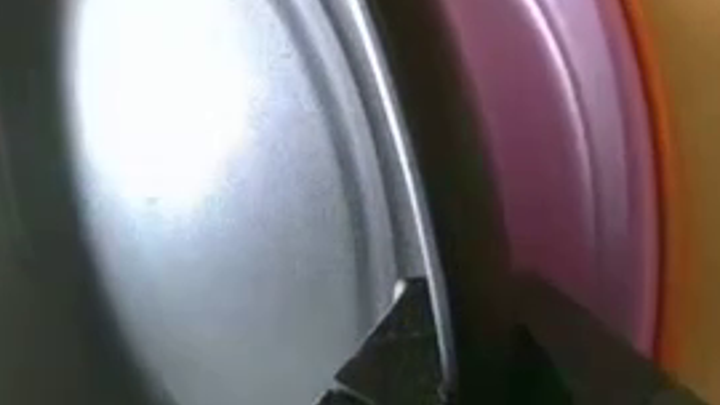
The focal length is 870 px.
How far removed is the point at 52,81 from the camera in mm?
200

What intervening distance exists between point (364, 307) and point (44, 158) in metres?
0.11

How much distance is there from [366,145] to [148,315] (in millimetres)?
83

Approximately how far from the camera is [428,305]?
0.309 feet

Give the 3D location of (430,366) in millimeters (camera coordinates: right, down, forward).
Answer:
(6, 15, 79)

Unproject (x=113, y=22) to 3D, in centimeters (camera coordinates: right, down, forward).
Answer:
(-5.0, -3.7, 17.8)

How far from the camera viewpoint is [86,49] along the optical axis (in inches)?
7.37

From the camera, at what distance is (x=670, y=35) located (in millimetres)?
144

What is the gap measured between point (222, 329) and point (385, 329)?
0.09m

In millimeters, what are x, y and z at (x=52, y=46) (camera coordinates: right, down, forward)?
(-69, -35, 197)

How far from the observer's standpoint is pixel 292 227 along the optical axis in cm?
14.6

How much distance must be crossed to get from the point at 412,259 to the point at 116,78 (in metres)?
0.09

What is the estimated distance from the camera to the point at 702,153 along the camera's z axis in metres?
0.14

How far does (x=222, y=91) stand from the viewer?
0.505ft

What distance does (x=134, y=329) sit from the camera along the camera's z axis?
0.19 meters

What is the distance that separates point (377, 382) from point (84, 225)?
142 mm

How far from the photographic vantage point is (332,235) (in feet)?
0.45
